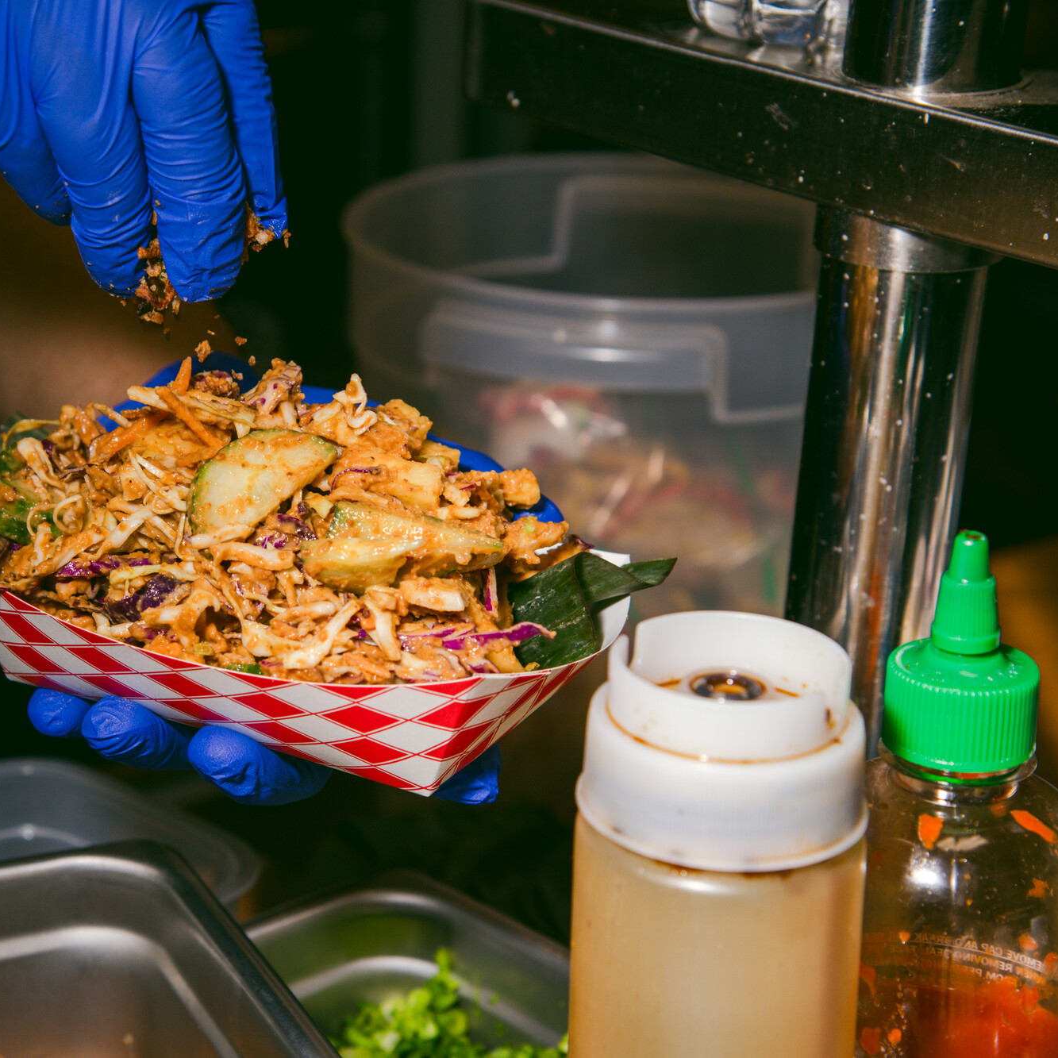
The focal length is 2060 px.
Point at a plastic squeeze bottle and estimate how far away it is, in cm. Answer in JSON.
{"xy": [719, 847], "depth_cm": 42.7}
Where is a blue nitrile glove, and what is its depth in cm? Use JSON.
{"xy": [219, 750], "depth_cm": 58.6}
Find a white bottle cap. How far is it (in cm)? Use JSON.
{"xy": [725, 744], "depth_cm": 42.1}
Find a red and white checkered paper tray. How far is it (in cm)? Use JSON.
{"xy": [273, 705], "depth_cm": 57.2}
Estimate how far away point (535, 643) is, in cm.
61.2
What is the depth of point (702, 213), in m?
1.009
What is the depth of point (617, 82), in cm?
55.7
